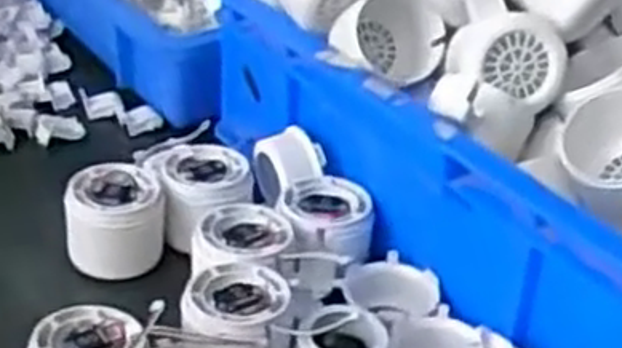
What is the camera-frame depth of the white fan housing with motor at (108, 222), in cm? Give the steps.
Opposite edges: (114, 163), (114, 281)
Real size parallel to the image plane ~ 7.2 cm
Apparent size = 281 - 163 = 118 px
Focal length ~ 1060 px
Depth = focal length * real size / apparent size = 1060 * 7.2 / 118 = 64.7 cm
